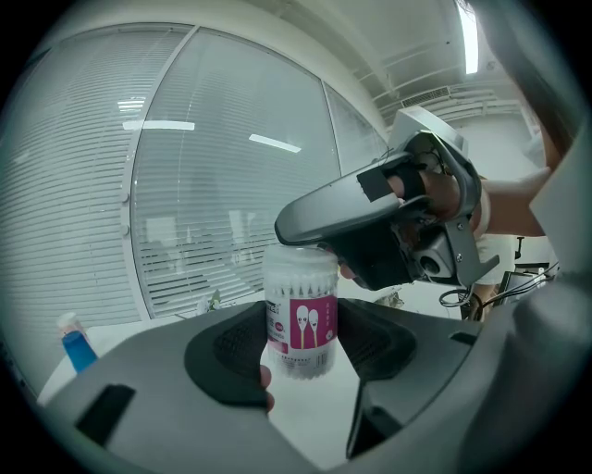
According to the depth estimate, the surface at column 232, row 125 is 17.8 in from the camera.
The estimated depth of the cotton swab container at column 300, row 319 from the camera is 2.8 in.
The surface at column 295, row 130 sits 25.6 in from the camera.
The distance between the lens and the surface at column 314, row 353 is 2.8 in.
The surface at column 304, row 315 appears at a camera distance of 2.8 in.
